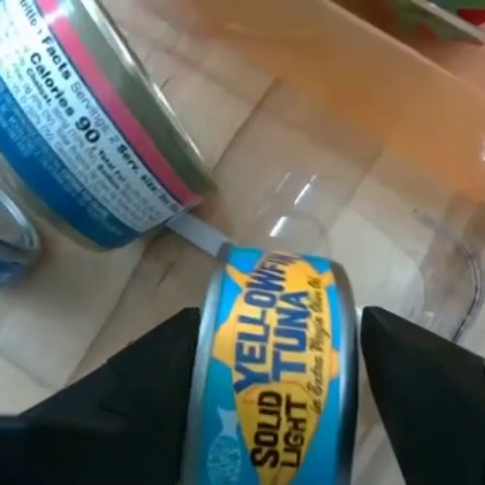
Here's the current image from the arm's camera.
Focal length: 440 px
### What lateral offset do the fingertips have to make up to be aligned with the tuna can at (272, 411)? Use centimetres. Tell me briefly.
Around 0.5 centimetres to the left.

